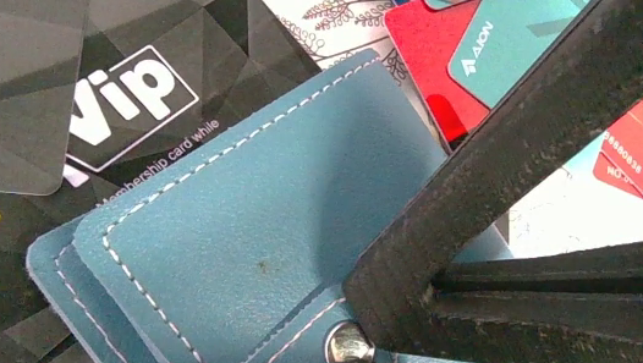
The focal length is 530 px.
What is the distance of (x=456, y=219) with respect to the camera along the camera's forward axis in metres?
0.075

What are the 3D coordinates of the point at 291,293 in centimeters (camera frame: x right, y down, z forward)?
(-0.5, 2.0, 9.5)

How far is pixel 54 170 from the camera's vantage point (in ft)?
0.339

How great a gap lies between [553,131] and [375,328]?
0.153ft

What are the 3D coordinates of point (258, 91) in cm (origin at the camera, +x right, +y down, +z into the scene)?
(-1.3, -2.0, 12.0)

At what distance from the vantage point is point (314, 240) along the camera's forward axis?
0.098 metres

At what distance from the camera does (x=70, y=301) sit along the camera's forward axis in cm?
9.2

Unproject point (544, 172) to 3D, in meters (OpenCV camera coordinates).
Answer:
(0.028, -0.001, 0.064)

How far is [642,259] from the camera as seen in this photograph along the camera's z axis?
84 mm

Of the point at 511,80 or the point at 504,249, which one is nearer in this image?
the point at 504,249

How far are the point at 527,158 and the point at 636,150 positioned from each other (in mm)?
117

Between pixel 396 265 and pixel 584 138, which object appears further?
pixel 396 265

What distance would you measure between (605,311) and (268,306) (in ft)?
0.181

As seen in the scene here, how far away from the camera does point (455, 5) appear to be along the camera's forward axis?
139 millimetres

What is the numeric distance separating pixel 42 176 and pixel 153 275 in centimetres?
3.1

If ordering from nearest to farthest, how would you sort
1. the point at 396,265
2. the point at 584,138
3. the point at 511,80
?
the point at 584,138
the point at 396,265
the point at 511,80

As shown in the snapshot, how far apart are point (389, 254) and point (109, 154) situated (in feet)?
0.193

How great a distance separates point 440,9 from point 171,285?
0.314 ft

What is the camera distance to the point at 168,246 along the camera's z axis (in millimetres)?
91

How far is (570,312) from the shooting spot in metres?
0.075

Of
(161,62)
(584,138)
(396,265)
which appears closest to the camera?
(584,138)

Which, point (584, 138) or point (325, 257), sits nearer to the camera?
point (584, 138)

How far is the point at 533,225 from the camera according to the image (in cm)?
13.8
